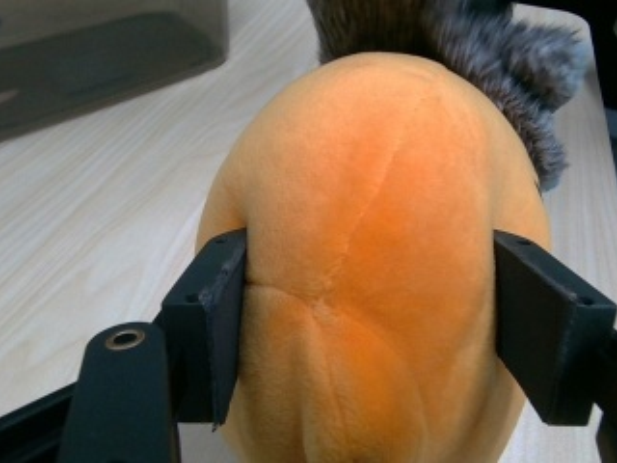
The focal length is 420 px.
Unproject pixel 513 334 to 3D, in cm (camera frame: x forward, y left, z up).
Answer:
(8.4, -4.3, -2.1)

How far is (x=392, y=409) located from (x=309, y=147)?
0.054 meters

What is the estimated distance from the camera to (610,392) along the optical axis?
6.6 cm

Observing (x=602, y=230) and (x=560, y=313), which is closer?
(x=560, y=313)

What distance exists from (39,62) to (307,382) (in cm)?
27.1

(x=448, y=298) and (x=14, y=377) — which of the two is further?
(x=14, y=377)

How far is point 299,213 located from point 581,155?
0.864 ft

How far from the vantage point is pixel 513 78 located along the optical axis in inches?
5.67

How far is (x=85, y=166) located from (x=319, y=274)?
0.742 feet

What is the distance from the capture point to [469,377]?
83 millimetres

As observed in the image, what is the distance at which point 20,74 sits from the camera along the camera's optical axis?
0.826 ft

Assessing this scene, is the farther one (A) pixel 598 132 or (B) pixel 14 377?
(A) pixel 598 132

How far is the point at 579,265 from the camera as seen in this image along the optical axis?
0.693 ft

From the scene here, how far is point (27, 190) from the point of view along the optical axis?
0.243 metres

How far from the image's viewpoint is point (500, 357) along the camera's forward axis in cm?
9.0

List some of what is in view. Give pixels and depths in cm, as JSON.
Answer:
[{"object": "grey fuzz", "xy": [500, 58], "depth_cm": 14.1}]

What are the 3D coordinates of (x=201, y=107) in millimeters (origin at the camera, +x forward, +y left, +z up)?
(296, 74, 87)

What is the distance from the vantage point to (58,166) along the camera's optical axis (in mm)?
256
